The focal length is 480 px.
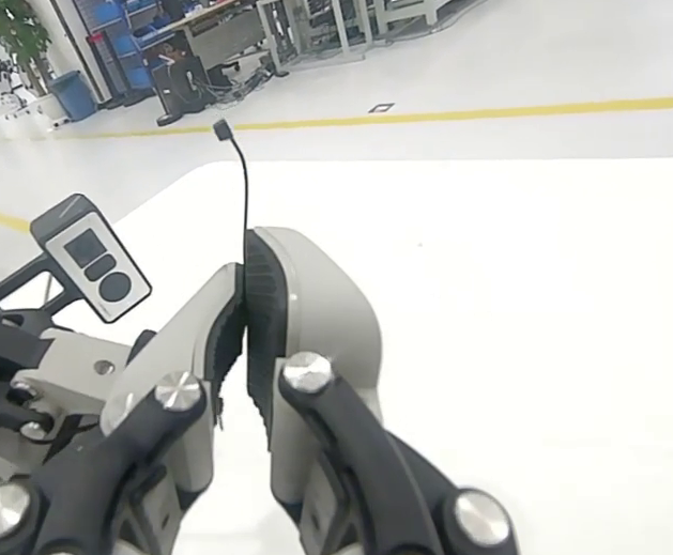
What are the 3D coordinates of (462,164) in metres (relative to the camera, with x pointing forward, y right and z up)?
(0.613, 0.144, 0.139)

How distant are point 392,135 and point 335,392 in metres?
2.484

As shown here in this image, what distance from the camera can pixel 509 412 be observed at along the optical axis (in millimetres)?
332

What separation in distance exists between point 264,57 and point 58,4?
2.070 m

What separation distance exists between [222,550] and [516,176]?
18.39 inches

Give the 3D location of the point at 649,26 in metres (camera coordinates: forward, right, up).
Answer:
(2.665, 1.487, 1.248)

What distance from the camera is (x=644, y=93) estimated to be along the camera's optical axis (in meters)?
2.123

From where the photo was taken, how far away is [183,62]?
372.4cm

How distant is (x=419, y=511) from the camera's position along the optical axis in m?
0.070

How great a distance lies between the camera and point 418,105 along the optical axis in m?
2.639

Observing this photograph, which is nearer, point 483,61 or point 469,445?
point 469,445

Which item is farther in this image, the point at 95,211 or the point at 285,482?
the point at 95,211

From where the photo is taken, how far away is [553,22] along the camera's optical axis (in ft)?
10.218

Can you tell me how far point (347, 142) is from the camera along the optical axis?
8.249 ft

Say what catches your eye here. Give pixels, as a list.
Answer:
- zip tie (246, 193)

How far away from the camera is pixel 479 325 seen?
39.6 centimetres

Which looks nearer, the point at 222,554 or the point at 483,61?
the point at 222,554

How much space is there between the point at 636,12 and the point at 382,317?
10.598ft
